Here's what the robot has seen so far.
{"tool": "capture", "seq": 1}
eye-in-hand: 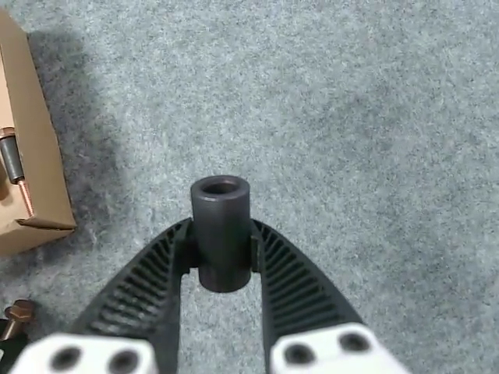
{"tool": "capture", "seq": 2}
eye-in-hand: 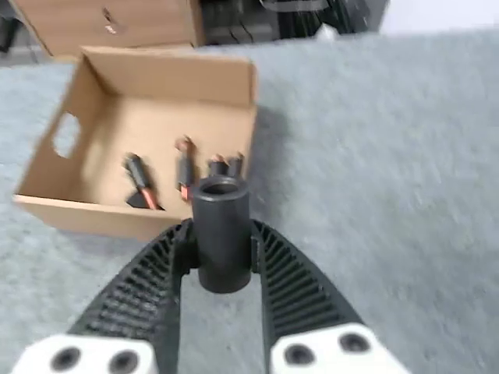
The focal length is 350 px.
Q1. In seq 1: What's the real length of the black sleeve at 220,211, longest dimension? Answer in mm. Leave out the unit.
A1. 43

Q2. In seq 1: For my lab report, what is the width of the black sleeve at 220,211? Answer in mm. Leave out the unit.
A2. 19

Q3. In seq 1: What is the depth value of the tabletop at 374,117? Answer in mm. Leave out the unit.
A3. 274

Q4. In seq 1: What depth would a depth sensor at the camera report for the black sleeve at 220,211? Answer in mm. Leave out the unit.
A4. 118

